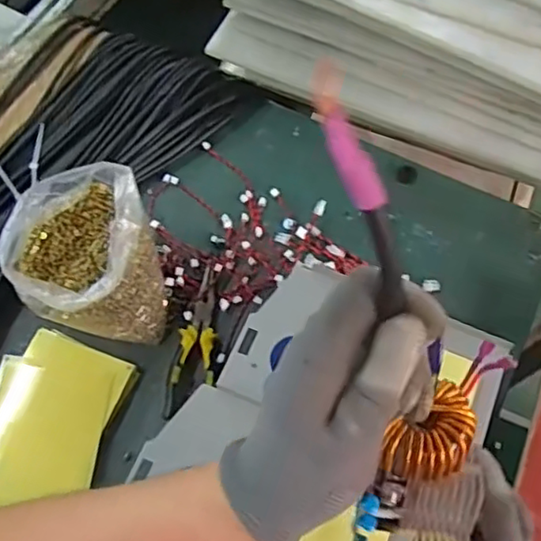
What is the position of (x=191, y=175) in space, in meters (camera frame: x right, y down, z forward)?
(-0.109, -0.131, 0.862)

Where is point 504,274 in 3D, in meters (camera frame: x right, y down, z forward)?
(0.307, 0.005, 0.818)

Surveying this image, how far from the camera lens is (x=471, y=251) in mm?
840

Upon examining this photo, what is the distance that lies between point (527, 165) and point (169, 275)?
48.1 centimetres

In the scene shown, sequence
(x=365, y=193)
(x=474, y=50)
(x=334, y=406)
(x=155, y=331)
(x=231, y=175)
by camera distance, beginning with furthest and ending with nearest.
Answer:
1. (x=231, y=175)
2. (x=155, y=331)
3. (x=474, y=50)
4. (x=334, y=406)
5. (x=365, y=193)

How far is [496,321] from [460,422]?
50.4cm

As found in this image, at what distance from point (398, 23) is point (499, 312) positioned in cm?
38.0

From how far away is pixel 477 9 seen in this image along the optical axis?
2.136 feet

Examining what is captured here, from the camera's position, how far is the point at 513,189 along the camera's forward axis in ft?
5.15

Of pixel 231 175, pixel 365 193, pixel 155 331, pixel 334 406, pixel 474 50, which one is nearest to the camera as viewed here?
pixel 365 193

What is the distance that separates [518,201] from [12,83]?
3.976ft

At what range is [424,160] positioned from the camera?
1493 mm

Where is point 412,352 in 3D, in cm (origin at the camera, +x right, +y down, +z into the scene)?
(6.1, 3.5, 26.9)

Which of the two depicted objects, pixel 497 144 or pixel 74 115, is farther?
pixel 74 115

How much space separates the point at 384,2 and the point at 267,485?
56.0 cm

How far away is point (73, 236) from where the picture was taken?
2.365 feet

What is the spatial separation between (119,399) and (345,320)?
20.43 inches

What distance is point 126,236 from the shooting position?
68.7 centimetres

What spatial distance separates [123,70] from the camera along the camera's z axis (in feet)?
3.01

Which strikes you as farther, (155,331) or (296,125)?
(296,125)

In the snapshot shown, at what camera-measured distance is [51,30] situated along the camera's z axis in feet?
3.12

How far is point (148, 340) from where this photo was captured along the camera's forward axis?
74.9 cm

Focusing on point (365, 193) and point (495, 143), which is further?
point (495, 143)
